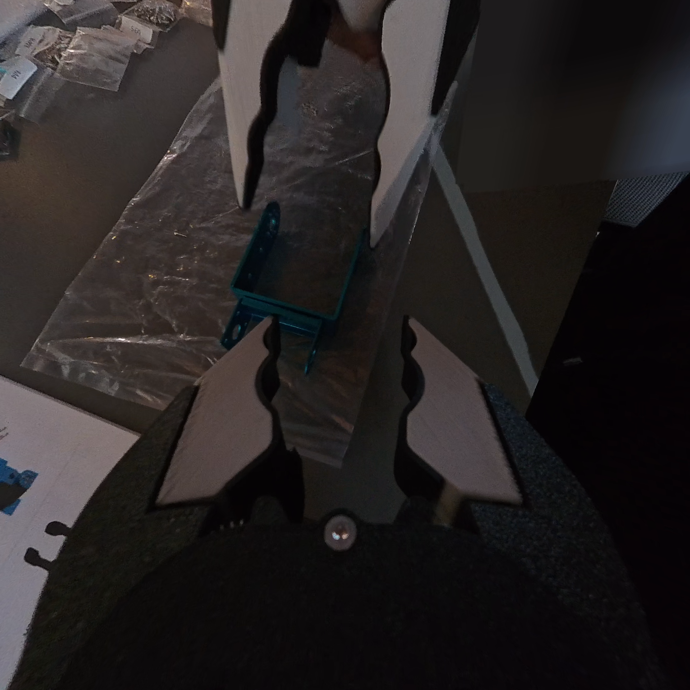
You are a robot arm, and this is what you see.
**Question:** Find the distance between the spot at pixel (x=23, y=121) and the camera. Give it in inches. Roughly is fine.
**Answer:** 8 in

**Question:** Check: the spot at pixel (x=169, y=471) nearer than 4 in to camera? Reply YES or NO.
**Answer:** YES

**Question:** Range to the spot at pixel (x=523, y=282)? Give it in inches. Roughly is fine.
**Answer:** 7 in

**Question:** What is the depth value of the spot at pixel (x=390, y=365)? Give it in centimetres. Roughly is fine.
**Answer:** 16 cm

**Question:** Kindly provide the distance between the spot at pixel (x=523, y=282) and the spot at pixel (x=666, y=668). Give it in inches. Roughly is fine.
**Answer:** 8 in

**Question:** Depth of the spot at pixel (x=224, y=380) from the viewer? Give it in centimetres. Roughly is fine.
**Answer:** 9 cm

